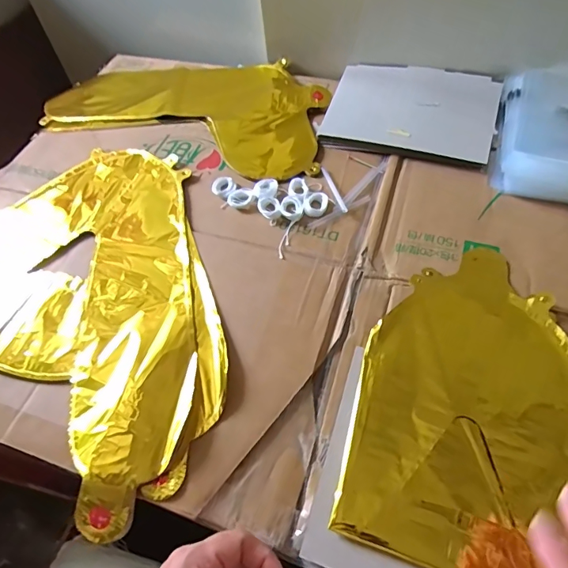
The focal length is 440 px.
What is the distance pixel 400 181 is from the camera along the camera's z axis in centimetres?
50.4

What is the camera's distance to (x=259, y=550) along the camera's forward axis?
29.3cm

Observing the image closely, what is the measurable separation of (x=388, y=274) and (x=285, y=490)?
0.21 m

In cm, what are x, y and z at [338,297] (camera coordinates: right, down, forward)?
(5.2, 1.2, 41.8)

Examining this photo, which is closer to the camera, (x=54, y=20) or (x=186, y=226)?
(x=186, y=226)

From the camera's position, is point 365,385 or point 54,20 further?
point 54,20

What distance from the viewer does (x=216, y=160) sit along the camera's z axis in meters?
0.55

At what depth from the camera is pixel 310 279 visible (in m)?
0.43

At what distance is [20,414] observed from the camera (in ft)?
1.23

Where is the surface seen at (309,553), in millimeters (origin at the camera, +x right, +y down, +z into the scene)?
(18, 186, 306)

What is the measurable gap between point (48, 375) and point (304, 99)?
45.6cm

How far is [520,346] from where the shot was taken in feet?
1.19

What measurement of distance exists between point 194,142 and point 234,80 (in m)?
0.16

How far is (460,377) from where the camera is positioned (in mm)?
355

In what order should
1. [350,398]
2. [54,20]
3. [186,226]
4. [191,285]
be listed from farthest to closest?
1. [54,20]
2. [186,226]
3. [191,285]
4. [350,398]

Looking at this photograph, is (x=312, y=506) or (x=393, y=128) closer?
(x=312, y=506)

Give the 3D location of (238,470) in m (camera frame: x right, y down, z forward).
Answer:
(-0.035, 0.142, 0.336)

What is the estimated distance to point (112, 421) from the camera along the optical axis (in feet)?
1.17

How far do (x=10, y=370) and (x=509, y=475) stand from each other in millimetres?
421

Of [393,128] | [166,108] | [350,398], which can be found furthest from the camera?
[166,108]

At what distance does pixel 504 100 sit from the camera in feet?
1.82

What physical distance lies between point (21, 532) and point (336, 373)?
0.84 metres

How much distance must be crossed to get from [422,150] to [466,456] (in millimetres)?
346
